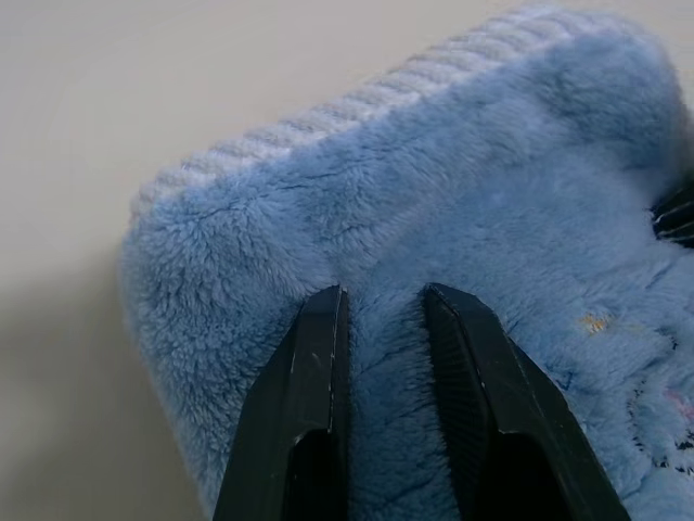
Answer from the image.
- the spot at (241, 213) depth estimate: 3.6 inches.
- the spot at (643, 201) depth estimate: 4.5 inches.
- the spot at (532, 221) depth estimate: 4.3 inches.
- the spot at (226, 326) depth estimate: 3.4 inches.
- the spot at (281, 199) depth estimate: 3.7 inches.
